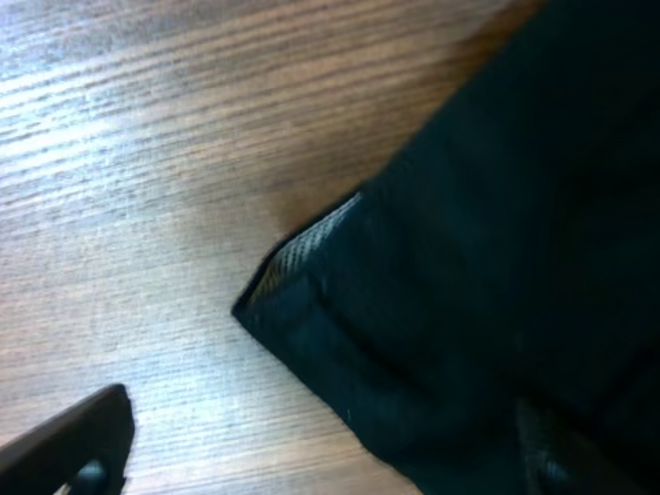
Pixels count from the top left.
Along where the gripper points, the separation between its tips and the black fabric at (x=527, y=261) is four centimetres.
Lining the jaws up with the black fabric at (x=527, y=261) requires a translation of six centimetres right and one centimetre up.
